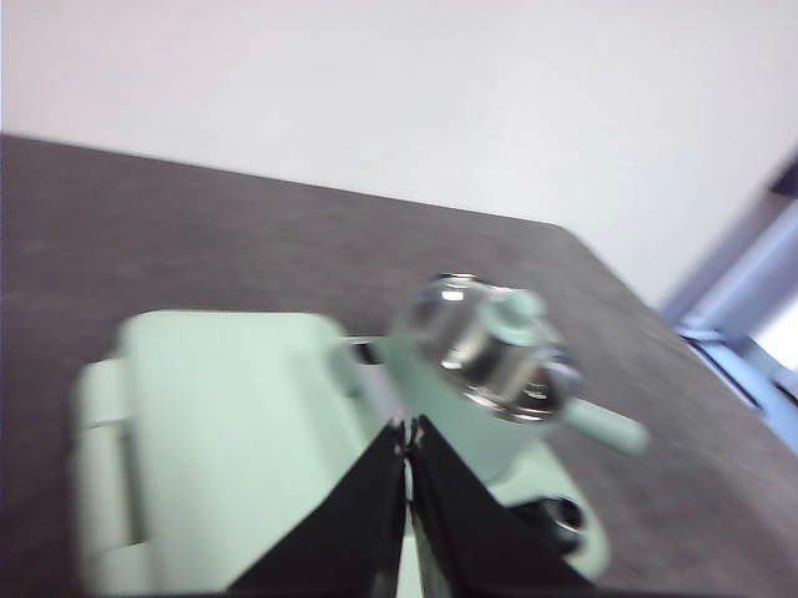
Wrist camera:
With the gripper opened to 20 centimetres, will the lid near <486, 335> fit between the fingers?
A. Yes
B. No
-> A
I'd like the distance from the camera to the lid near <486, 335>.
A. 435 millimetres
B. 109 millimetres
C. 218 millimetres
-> A
